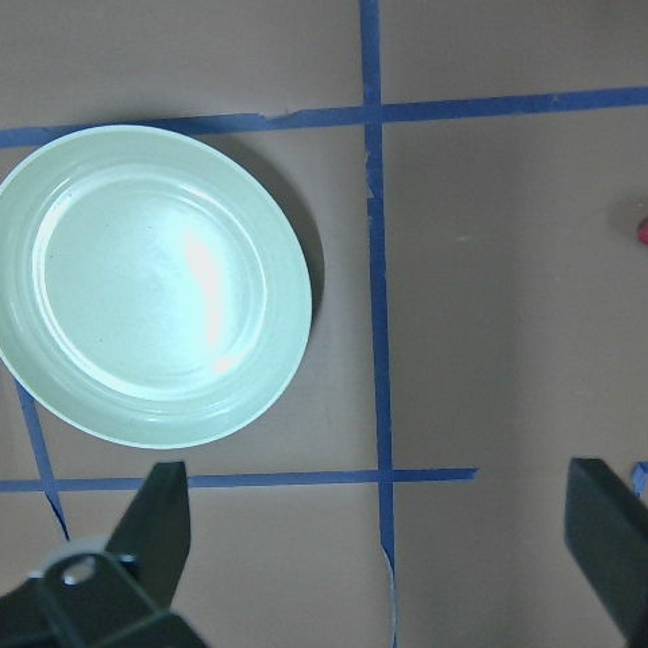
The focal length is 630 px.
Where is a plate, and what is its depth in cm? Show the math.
Pixel: (141, 273)
Edges: (20, 164), (265, 408)
Size in pixels = √((265 − 20)² + (408 − 164)²) = 346 px
True size ≈ 19.5 cm
Depth = focal length × true size / size in pixels = 630 × 19.5 / 346 = 35.5 cm
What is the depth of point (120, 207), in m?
0.366
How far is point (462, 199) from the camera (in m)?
0.364
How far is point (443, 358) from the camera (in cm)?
39.9
